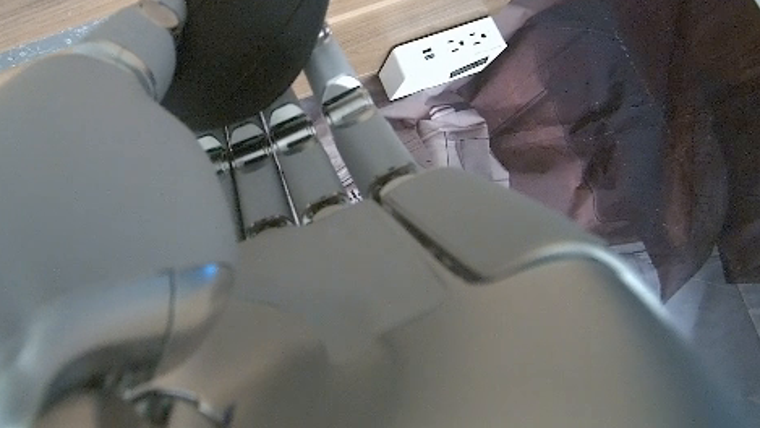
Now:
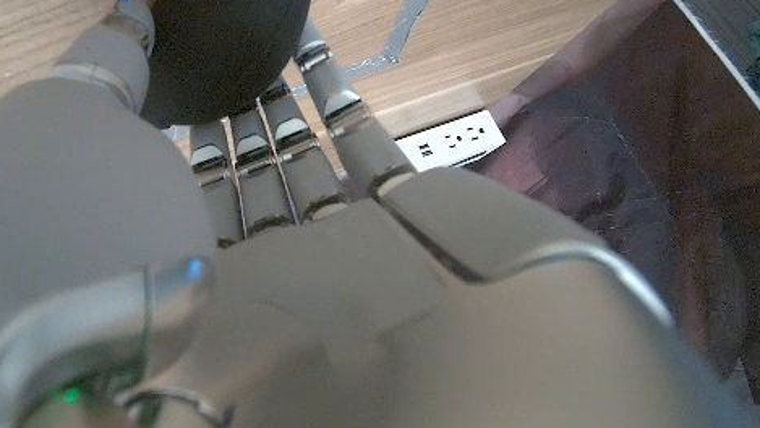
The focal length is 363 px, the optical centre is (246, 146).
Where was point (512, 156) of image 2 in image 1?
[515, 69]
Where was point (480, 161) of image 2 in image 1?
[483, 72]
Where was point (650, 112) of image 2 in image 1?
[654, 21]
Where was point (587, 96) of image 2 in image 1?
[593, 9]
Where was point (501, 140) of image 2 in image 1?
[502, 45]
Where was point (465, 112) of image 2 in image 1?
[469, 18]
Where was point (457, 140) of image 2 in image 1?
[460, 44]
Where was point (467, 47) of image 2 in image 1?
out of view
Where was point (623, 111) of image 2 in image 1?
[627, 22]
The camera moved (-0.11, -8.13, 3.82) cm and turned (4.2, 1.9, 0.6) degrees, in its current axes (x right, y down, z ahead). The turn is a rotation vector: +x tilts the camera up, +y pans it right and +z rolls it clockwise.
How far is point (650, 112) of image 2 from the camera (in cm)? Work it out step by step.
Same point in image 1: (654, 21)
Lens distortion: small, but non-square pixels can throw off triangulation
Depth ≈ 46.9 cm
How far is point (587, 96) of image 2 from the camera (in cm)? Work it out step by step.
Same point in image 1: (593, 9)
Lens distortion: small, but non-square pixels can throw off triangulation
Depth ≈ 50.4 cm
